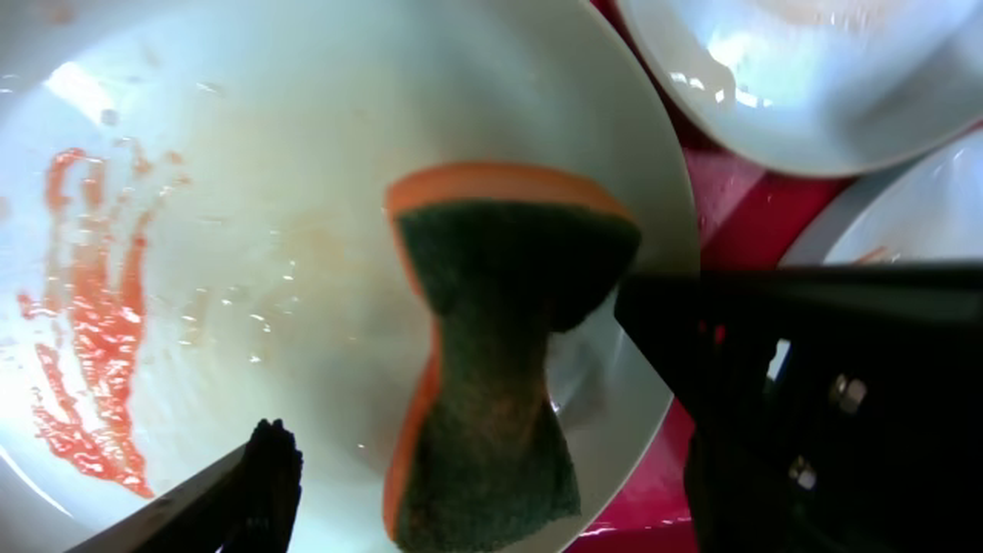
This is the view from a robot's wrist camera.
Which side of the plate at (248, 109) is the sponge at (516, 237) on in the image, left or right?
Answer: Right.
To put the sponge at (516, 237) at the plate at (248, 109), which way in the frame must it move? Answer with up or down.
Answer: Up.
